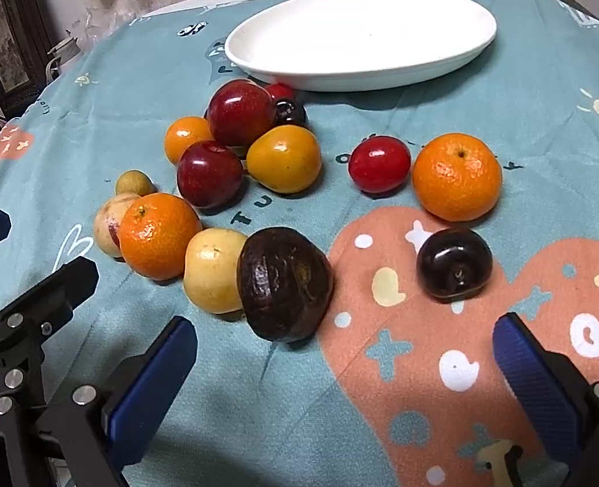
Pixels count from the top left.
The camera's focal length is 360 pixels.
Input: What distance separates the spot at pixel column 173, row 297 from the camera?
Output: 17.3 cm
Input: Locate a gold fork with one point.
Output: no gold fork visible
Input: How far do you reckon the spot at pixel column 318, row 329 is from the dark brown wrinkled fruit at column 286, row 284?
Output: 3.1 cm
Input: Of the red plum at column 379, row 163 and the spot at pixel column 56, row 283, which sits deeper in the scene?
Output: the red plum at column 379, row 163
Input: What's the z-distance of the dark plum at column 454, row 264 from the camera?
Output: 12.8 cm
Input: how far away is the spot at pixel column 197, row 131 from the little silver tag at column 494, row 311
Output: little silver tag not visible
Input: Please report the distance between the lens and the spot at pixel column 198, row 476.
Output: 11.3 cm
